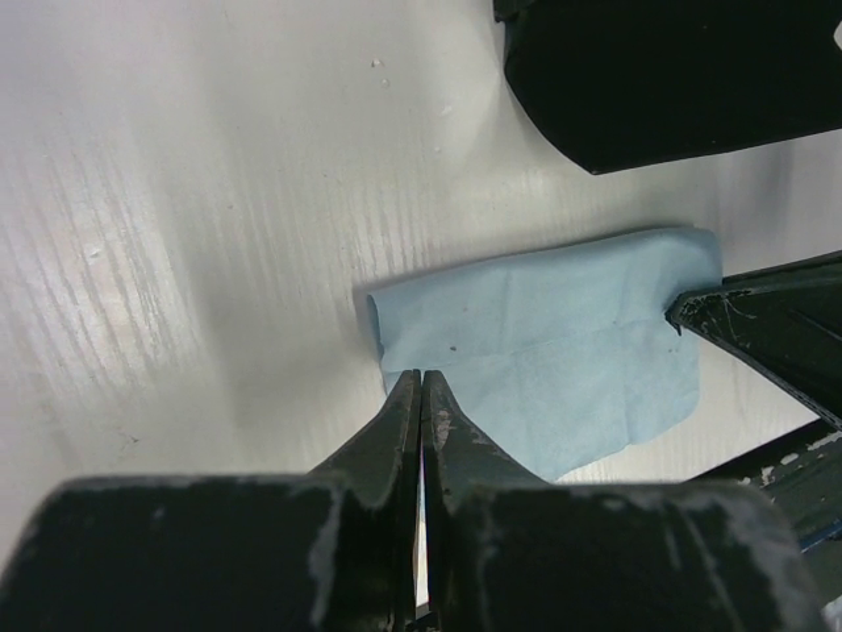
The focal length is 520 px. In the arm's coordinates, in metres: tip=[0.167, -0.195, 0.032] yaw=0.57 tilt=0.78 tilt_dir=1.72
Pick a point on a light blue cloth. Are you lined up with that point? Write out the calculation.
Light blue cloth: pixel (554, 345)
Spot straight below the gripper: (395, 361)
Error right in the picture ≈ 0.062 m
Error up in the picture ≈ -0.001 m
Picture right, in the arm's axes = (cos(yaw), sin(yaw)) = (cos(0.57), sin(0.57)) = (0.842, 0.540)
Picture up, in the arm's axes = (-sin(yaw), cos(yaw)) = (-0.540, 0.842)
Move = error right × picture right + error up × picture up = 0.062 × (0.842, 0.540) + (-0.001) × (-0.540, 0.842) = (0.053, 0.033) m
Goal = tip + move = (0.167, -0.195) + (0.053, 0.033) = (0.220, -0.162) m
Distance to move = √(0.053² + 0.033²) = 0.062 m
Lined up (within 0.02 m)? 0.062 ≥ 0.02, so no
